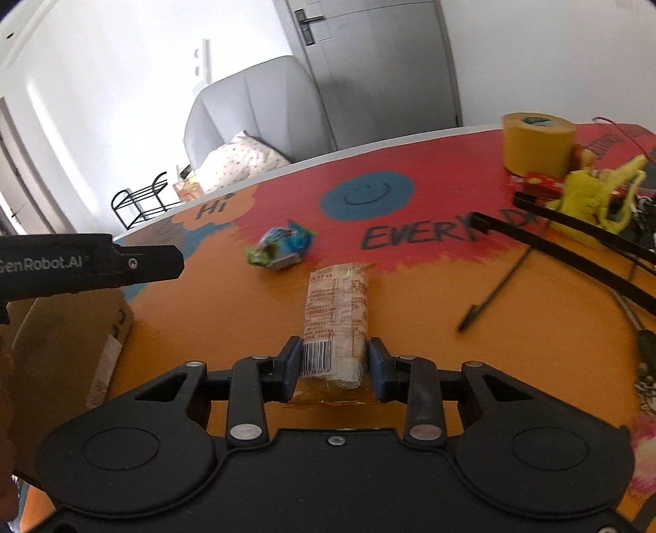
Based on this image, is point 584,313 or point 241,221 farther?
point 241,221

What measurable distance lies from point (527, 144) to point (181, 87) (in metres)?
2.00

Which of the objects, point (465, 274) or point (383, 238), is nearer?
point (465, 274)

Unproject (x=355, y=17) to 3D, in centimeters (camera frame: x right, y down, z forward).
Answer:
(10.0, -139.9, 125.2)

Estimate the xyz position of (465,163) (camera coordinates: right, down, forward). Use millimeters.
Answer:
(138, -116, 298)

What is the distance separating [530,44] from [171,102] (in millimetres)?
1965

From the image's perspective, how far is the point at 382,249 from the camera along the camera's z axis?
236 millimetres

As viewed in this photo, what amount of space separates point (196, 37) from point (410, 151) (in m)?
1.80

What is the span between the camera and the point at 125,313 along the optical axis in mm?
245

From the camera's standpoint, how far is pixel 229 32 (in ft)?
4.22

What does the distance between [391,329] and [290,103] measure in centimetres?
85.1

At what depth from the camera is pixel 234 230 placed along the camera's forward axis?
0.33m

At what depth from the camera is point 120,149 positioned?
1.74 m

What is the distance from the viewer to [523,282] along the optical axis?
6.85 inches

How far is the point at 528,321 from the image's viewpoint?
15.5 cm

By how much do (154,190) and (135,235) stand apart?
154.7 cm

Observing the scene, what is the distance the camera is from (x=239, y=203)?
38.1 centimetres

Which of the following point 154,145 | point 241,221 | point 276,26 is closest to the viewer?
point 241,221

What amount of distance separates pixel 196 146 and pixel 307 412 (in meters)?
0.97

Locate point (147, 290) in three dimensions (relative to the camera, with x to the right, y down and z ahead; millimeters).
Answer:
(-216, 22, 300)

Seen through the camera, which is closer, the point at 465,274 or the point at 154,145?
the point at 465,274

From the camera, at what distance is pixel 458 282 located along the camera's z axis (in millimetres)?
192

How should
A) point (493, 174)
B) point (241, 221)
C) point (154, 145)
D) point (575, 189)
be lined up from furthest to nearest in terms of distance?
point (154, 145), point (241, 221), point (493, 174), point (575, 189)
